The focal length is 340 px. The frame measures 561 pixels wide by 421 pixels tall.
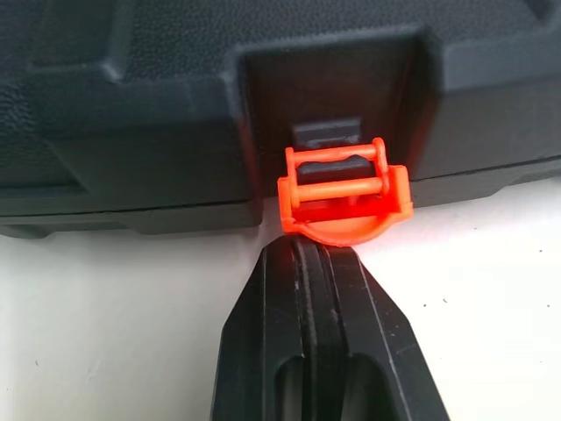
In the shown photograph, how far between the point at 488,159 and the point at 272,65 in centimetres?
5.1

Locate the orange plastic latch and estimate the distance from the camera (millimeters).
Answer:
(344,197), 74 millimeters

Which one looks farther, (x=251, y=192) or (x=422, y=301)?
(x=422, y=301)

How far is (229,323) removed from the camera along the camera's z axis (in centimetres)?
6.2

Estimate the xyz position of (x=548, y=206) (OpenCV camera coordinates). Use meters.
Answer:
(0.088, -0.002, 0.111)

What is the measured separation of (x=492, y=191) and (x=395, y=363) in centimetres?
6.3

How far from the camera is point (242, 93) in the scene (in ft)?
0.204

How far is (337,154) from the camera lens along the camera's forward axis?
0.069m

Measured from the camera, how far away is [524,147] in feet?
0.237

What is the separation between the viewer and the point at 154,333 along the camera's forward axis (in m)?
0.103

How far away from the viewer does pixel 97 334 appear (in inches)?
4.10

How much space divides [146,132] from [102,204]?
29 mm

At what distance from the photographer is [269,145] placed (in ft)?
0.247

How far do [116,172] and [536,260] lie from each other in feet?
0.395

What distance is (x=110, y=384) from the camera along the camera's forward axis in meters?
0.099

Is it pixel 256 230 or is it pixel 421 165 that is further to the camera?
pixel 256 230

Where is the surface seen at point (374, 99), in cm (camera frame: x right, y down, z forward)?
(1.8, -2.2, 6.6)
